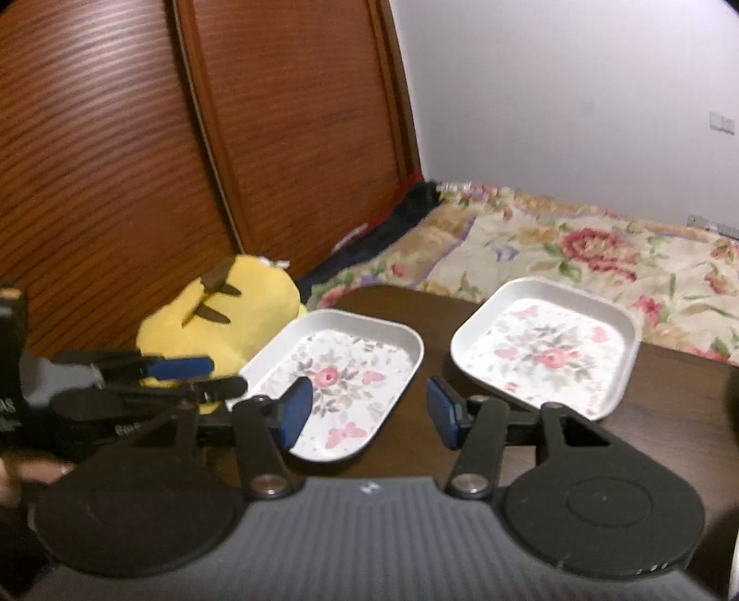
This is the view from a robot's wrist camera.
The squarer plate at 549,347 appears at a camera distance of 27.1 cm.
distance from the squarer plate at 549,347 to the oblong plate at 339,384 is roughly 18.6 cm
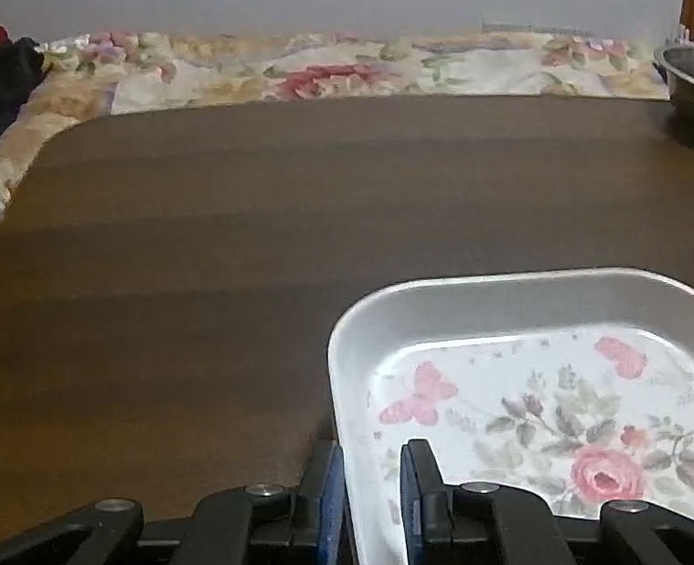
The dark wooden table at 282,214 appears at a camera distance of 34.2 cm.
distance from the dark wooden table at 282,214 to the floral cover at 334,73 is roughly 100.9 cm
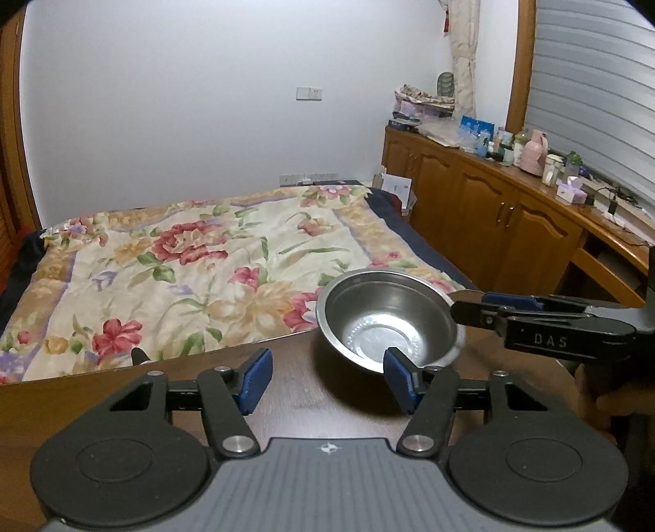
The steel bowl at 389,317 appears at a camera distance of 29.6 cm.
distance from the spot at pixel 179,148 to the steel bowl at 389,317 is roughly 179.1 cm
